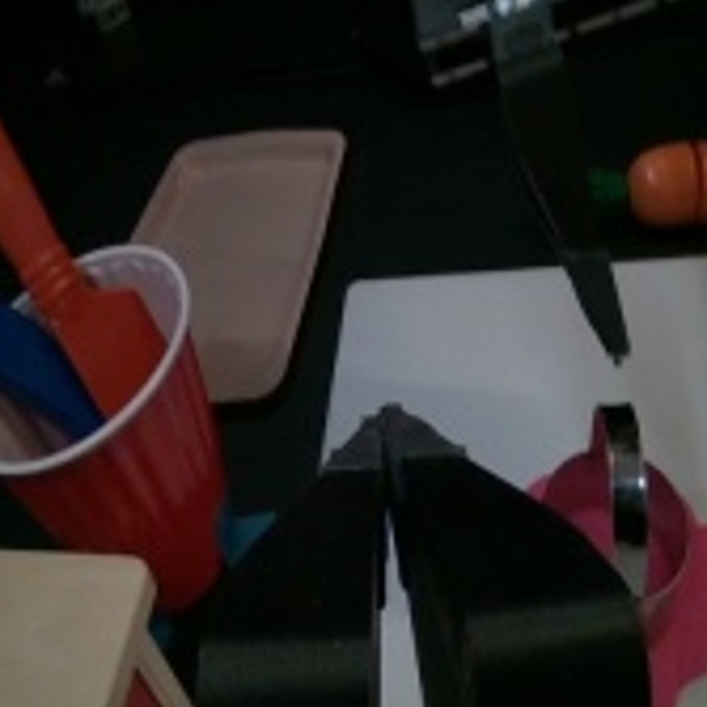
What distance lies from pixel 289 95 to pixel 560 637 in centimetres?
57.1

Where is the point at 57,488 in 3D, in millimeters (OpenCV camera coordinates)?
(-114, 39, 257)

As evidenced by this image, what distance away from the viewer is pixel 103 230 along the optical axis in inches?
21.08

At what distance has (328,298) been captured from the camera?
437mm

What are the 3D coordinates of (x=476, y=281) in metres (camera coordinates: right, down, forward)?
(0.077, -0.034, 0.416)

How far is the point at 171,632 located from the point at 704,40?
0.534 metres

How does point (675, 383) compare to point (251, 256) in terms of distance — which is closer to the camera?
point (675, 383)

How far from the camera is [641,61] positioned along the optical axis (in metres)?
0.538

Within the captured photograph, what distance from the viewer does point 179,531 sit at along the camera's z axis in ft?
0.981

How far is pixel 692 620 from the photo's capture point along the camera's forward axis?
271 millimetres

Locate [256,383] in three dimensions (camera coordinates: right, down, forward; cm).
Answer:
(-5.7, 1.3, 39.4)

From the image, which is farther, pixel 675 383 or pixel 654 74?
pixel 654 74

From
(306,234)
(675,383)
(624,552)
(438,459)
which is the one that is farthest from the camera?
(306,234)

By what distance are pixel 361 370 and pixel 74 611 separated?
215 mm

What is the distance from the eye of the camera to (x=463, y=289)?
0.414 meters

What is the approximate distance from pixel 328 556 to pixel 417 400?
0.947 ft

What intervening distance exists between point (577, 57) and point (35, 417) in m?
0.468

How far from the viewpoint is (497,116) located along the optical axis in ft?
1.697

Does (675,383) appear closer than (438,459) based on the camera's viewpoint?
No

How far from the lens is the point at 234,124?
589 millimetres

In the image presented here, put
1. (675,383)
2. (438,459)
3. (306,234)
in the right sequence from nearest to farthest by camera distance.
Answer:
1. (438,459)
2. (675,383)
3. (306,234)

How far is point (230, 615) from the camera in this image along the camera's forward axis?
0.076m

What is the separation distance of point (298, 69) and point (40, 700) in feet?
1.627
